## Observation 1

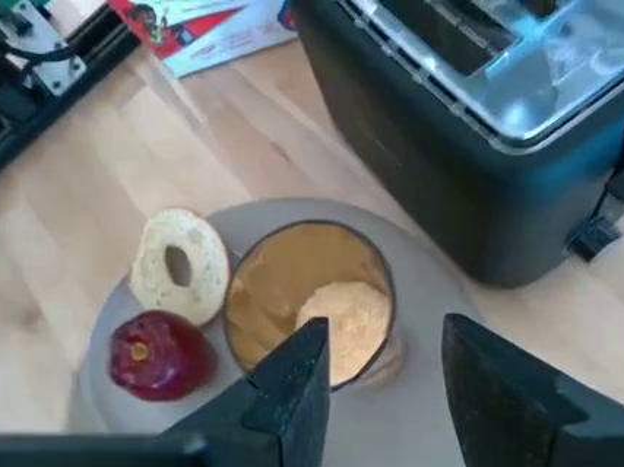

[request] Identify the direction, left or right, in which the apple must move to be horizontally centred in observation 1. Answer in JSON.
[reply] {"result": "right"}
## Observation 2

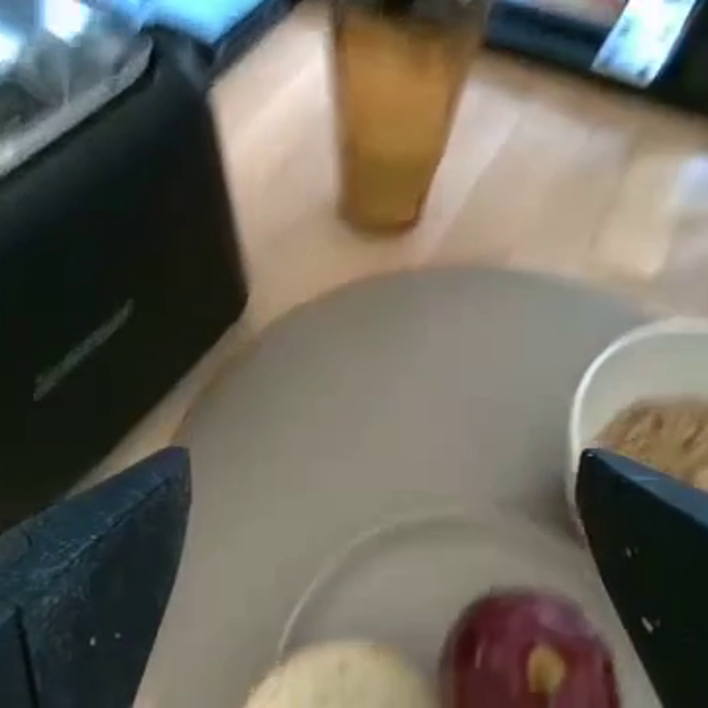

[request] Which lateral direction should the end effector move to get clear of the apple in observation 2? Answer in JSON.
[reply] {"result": "left"}
